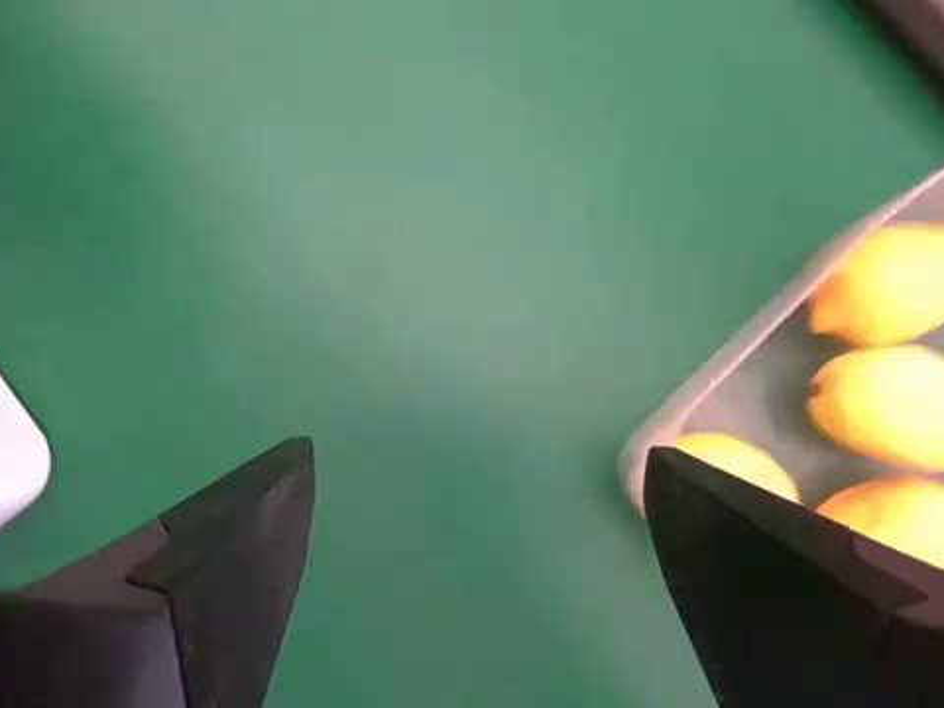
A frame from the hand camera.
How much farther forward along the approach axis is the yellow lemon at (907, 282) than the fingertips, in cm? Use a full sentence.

Along where the gripper points, the separation between its tips and the yellow lemon at (907, 282) is 15.0 cm.

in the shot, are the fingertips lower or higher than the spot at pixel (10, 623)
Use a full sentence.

In the shot, the fingertips appear higher than the spot at pixel (10, 623).

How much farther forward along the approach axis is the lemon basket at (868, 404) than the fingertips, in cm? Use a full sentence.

Along where the gripper points, the separation between its tips and the lemon basket at (868, 404) is 13.7 cm.

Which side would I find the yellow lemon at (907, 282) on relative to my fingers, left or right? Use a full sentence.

In this image, the yellow lemon at (907, 282) sits on the gripper's right.

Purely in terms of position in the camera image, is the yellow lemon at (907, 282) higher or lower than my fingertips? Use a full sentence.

In the camera image, the yellow lemon at (907, 282) appears higher than the fingertips.

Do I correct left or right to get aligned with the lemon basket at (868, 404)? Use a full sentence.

To bring the tool in line with the lemon basket at (868, 404), nudge it right.

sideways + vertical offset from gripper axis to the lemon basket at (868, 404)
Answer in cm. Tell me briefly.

Move the gripper 16.7 cm right and 5.2 cm down.

